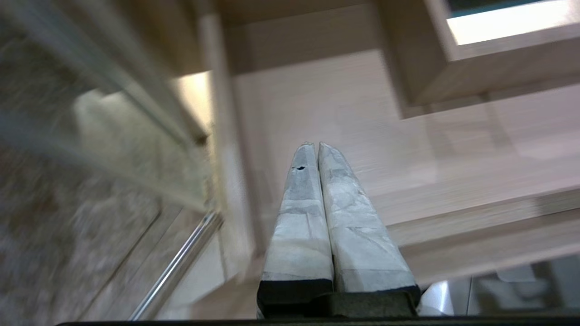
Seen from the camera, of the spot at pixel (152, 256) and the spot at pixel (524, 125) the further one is the spot at pixel (152, 256).
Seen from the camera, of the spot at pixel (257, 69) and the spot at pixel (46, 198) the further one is the spot at pixel (46, 198).
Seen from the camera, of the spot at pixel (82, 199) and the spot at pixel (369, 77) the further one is the spot at pixel (82, 199).
